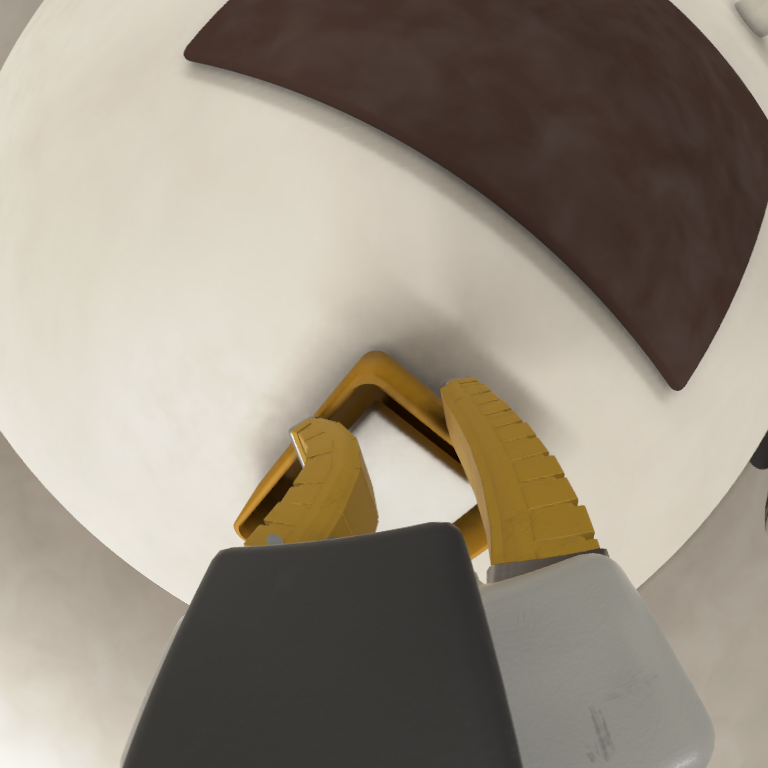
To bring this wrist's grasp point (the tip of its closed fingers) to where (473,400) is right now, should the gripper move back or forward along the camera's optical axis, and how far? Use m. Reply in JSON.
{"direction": "back", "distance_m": 0.036}

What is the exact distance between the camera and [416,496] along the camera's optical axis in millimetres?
200

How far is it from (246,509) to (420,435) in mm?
124

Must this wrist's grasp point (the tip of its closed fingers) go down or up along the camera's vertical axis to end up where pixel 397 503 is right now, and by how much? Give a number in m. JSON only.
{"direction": "down", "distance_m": 0.058}

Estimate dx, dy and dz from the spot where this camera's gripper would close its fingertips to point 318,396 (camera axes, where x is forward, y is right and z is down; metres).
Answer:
(0.052, -0.048, -0.011)

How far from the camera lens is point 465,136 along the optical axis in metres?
0.145

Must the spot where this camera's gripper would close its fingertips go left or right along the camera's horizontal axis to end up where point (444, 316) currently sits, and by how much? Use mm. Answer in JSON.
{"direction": "right", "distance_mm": 35}

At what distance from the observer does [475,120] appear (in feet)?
0.460

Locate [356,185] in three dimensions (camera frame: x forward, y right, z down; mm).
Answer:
(174, -17, -121)

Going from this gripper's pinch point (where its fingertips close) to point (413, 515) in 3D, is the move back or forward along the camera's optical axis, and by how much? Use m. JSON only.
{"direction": "forward", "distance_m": 0.038}

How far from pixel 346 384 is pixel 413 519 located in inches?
4.30

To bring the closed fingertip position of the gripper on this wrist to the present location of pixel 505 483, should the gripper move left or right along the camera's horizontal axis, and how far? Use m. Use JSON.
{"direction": "right", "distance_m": 0.029}

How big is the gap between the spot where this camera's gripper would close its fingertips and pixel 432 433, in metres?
0.060

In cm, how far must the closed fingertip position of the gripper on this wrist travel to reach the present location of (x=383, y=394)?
4.5

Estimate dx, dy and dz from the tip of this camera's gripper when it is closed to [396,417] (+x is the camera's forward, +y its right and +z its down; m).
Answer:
(0.027, 0.004, 0.000)

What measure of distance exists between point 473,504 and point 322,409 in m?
0.115

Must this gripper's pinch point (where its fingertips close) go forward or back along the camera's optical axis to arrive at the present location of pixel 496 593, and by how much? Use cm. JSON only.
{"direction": "back", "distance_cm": 12.7}

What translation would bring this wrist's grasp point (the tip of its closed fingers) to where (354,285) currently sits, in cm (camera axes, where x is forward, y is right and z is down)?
(2.7, -2.1, -8.1)

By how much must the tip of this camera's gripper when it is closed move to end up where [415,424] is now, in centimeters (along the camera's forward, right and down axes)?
(4.9, 1.8, 0.7)

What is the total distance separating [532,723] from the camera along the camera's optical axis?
0.020 meters
